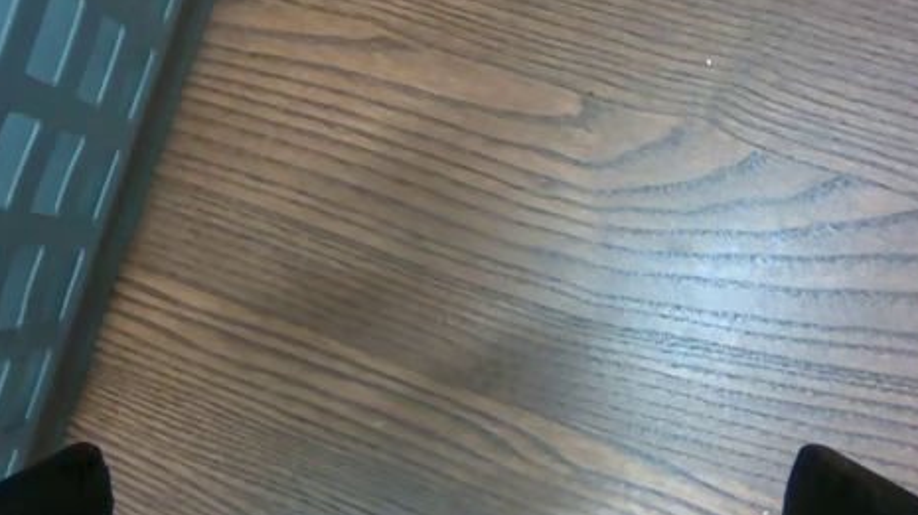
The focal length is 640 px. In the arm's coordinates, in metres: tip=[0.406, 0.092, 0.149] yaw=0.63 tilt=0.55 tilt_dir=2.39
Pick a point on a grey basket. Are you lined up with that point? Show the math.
Grey basket: pixel (6, 8)
Going straight down, the gripper lands at: (478, 373)
Offset right in the picture: about -0.108 m
Offset up in the picture: about 0.095 m
Picture right, in the arm's axes = (cos(yaw), sin(yaw)) = (cos(0.63), sin(0.63)) = (0.808, 0.589)
Picture up, in the arm's axes = (-sin(yaw), cos(yaw)) = (-0.589, 0.808)
Move = offset right * picture right + offset up * picture up = -0.108 * (0.808, 0.589) + 0.095 * (-0.589, 0.808) = (-0.143, 0.013) m
Goal = tip + move = (0.406, 0.092) + (-0.143, 0.013) = (0.263, 0.105) m
Distance to move = sqrt((-0.143)^2 + 0.013^2) = 0.144 m
Lined up (within 0.02 m)? 0.144 >= 0.02, so no
